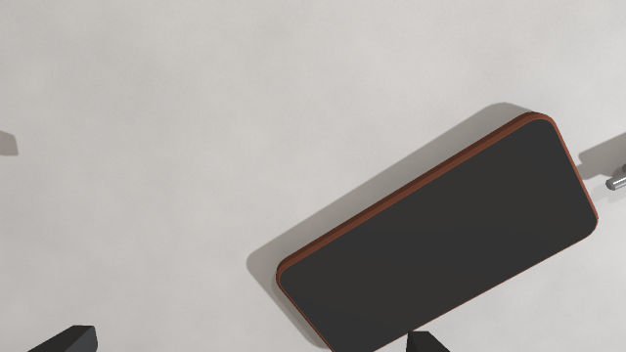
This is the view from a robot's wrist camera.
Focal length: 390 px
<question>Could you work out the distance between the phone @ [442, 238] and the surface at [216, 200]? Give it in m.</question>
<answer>Just about 0.107 m.</answer>
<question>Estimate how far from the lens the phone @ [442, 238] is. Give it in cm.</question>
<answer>Maybe 18.2 cm.</answer>
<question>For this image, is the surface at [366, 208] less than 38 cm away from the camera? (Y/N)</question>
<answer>Y</answer>
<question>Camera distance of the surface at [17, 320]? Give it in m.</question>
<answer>Roughly 0.201 m from the viewpoint.</answer>
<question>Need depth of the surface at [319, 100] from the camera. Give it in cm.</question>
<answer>The camera is 16.8 cm from the surface at [319, 100].</answer>
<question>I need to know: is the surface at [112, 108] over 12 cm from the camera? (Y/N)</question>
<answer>Y</answer>
